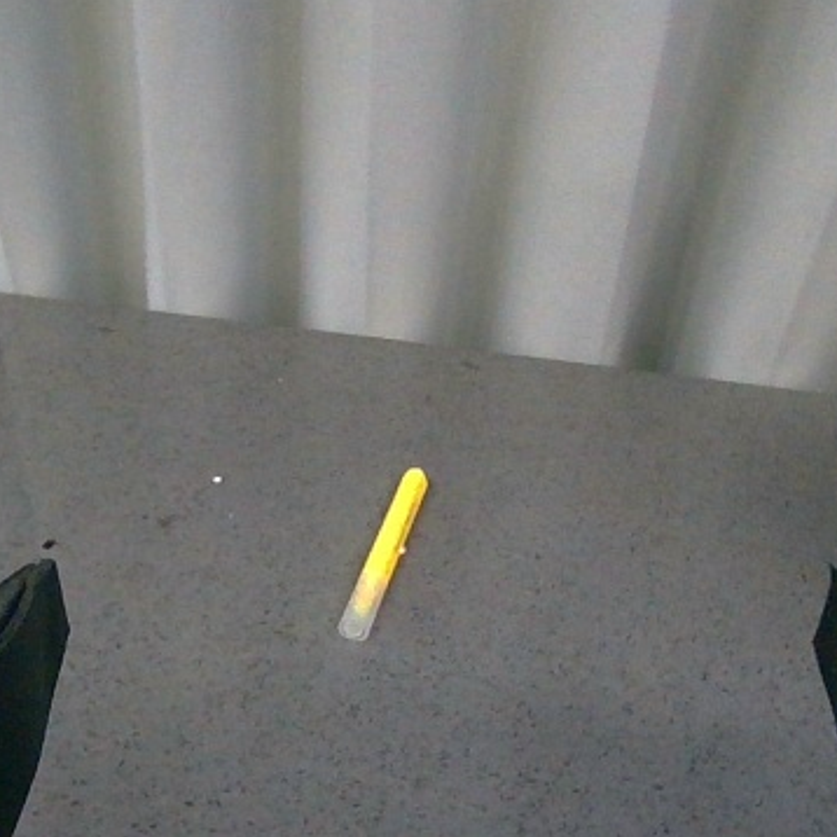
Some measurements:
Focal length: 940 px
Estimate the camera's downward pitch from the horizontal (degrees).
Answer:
~32 degrees
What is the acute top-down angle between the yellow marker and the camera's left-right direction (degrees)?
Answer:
~76 degrees
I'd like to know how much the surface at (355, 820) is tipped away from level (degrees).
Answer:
~0 degrees
